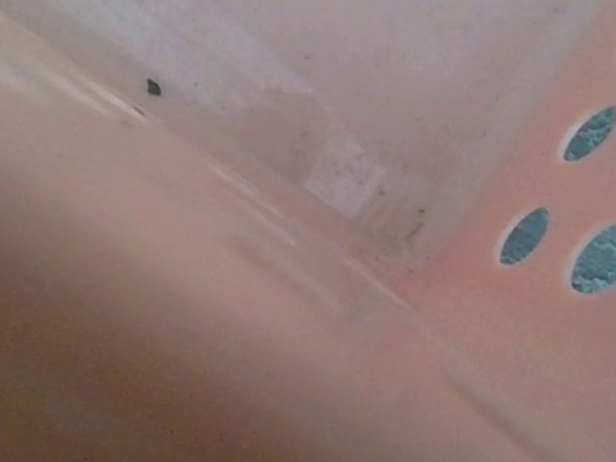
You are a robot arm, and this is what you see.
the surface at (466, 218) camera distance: 94mm.
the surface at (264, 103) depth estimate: 96mm.
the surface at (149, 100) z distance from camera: 93mm.
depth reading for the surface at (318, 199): 97mm.
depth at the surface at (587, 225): 68mm.
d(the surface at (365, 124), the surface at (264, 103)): 16mm.
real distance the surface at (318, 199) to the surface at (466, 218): 22mm.
